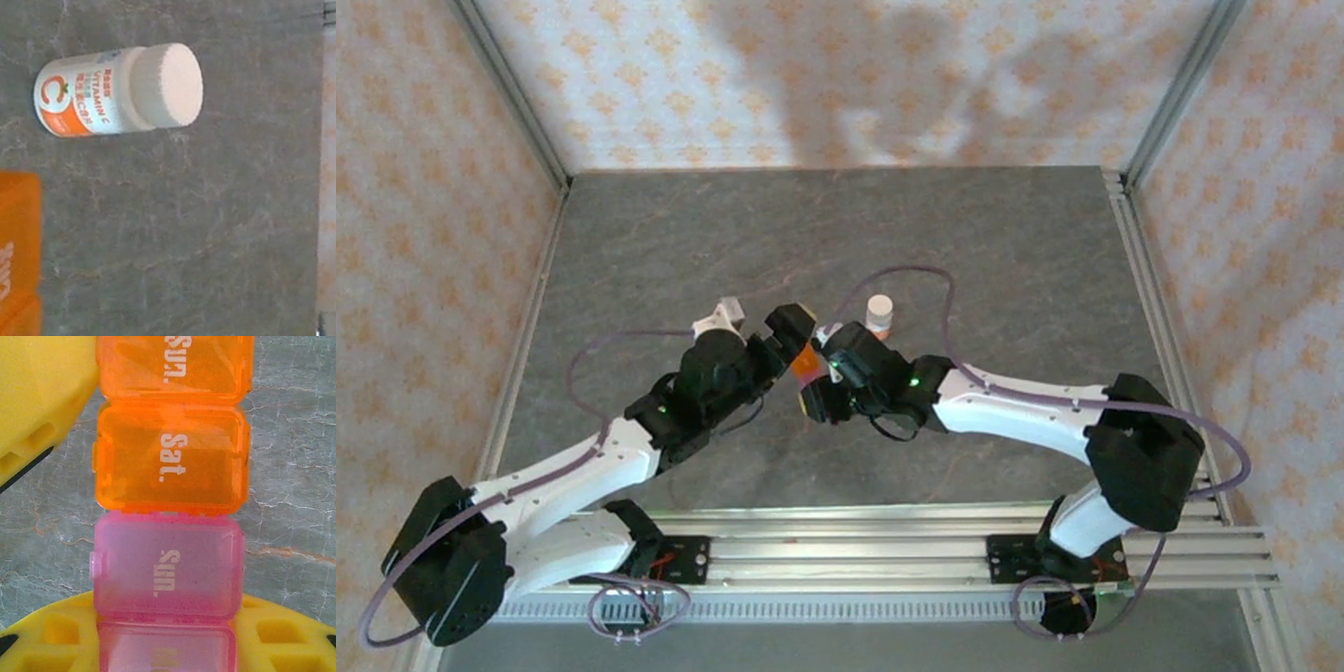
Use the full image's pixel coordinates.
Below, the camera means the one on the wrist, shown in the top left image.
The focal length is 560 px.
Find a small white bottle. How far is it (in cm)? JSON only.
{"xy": [116, 91], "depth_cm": 26.8}
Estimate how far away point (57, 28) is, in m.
0.320
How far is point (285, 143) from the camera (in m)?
0.635
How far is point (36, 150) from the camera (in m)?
0.296
